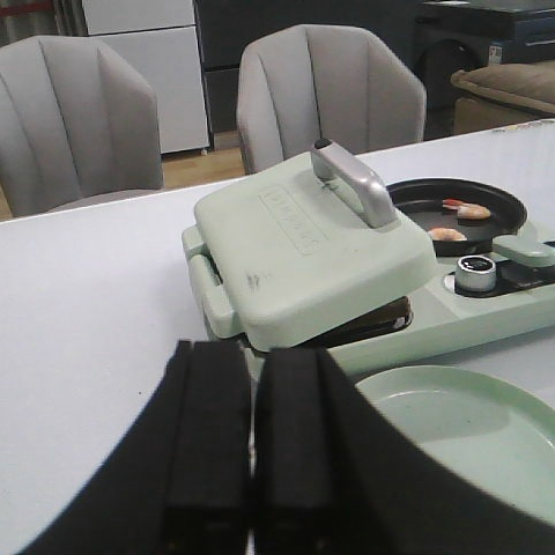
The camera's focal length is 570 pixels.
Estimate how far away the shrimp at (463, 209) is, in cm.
63.1
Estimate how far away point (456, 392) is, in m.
0.465
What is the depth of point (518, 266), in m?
0.520
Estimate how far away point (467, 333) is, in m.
0.481
